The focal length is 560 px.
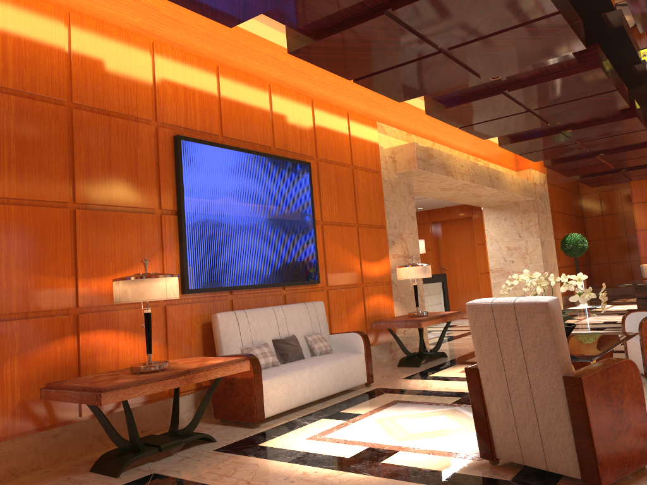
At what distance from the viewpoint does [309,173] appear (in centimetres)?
669

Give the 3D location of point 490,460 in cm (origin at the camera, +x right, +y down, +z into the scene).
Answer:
(96, 138, 320)

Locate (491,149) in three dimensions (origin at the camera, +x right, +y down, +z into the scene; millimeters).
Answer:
(3733, -1570, 12411)

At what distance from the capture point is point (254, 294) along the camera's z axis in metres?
5.78

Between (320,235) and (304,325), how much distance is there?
4.37 ft

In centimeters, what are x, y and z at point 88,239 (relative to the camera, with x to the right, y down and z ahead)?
(-183, 15, 434)

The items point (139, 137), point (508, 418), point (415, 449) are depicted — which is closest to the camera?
point (508, 418)

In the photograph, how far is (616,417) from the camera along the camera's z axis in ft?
9.25

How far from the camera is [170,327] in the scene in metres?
4.86

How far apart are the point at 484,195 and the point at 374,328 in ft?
19.5

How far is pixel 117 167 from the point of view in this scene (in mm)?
4637

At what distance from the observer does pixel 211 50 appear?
226 inches

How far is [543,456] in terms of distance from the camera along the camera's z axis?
116 inches

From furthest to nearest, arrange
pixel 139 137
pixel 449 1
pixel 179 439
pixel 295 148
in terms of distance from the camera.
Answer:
pixel 295 148 > pixel 139 137 > pixel 449 1 > pixel 179 439

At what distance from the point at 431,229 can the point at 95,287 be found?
13.1 metres

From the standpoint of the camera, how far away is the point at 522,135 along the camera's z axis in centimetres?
960

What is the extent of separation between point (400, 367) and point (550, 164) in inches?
278

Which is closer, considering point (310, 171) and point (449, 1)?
point (449, 1)

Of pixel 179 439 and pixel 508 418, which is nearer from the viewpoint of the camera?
pixel 508 418

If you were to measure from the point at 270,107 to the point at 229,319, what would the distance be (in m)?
2.56

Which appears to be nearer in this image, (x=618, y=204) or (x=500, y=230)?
(x=500, y=230)

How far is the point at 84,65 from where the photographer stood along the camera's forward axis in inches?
178

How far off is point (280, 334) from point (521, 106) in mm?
4569
